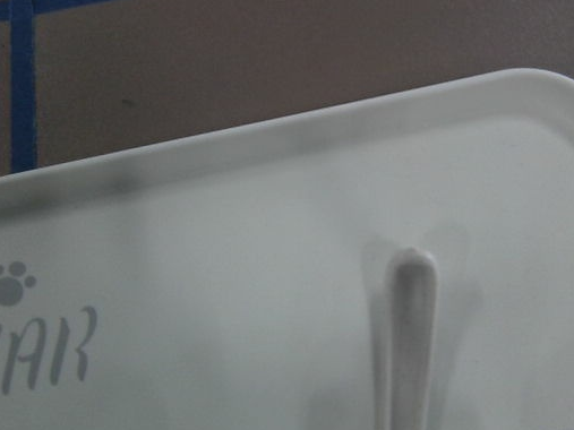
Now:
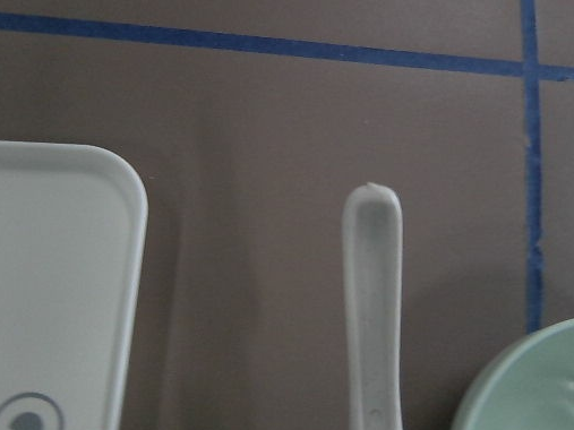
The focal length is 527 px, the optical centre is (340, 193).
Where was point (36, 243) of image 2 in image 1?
[426, 226]
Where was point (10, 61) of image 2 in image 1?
[304, 4]
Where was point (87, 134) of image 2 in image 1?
[435, 68]
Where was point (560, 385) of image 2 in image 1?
out of view
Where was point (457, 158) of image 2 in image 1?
out of view
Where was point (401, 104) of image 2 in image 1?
out of view
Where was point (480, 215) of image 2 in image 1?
out of view
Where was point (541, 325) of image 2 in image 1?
out of view
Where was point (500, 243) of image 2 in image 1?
out of view
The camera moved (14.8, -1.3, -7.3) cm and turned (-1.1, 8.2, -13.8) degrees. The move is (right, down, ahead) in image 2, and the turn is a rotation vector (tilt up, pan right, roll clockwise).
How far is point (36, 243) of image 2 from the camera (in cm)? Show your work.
Match in image 1: (426, 226)
Lens distortion: small
Without the rotation = (426, 226) rotated by (1.1, -8.2, 13.8) degrees = (342, 226)
Shift in x = 342 - 36 = 306 px
Pixels from centre = 342 - 340 = 2 px
Depth = (focal length × move right - pixels from centre × move ahead) / shift = (527 × 14.8 - 2 × (-7.3)) / 306 = (7799.6 - (-14.6)) / 306 = 7814.2 / 306 = 25.5 cm
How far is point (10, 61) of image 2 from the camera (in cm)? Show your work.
Match in image 1: (304, 4)
Lens distortion: small
Without the rotation = (304, 4) rotated by (1.1, -8.2, 13.8) degrees = (276, -23)
Shift in x = 276 - 10 = 266 px
Pixels from centre = 276 - 340 = -64 px
Depth = (focal length × move right - pixels from centre × move ahead) / shift = (527 × 14.8 - (-64) × (-7.3)) / 266 = (7799.6 - 467.2) / 266 = 7332.4 / 266 = 27.6 cm
